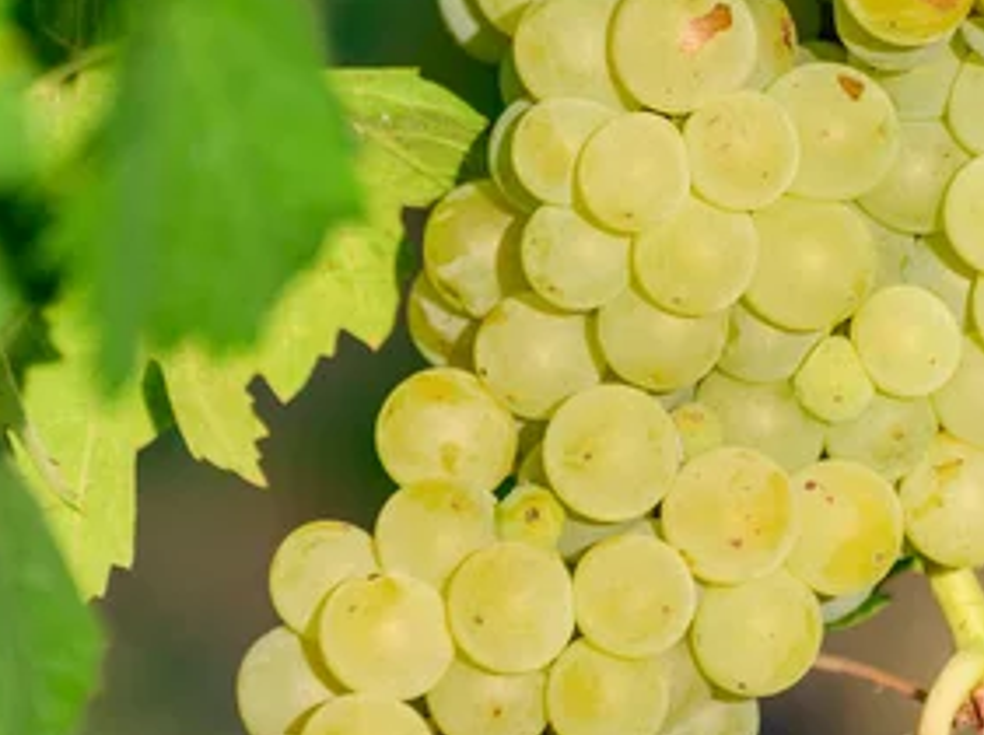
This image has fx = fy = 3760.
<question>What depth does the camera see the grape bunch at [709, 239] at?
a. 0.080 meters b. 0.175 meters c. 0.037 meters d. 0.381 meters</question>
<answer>d</answer>
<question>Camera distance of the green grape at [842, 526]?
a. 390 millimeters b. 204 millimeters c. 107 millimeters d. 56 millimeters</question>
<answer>a</answer>
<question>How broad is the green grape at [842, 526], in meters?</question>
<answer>0.014 meters</answer>
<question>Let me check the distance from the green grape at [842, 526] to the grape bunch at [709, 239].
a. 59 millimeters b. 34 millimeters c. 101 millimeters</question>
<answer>b</answer>
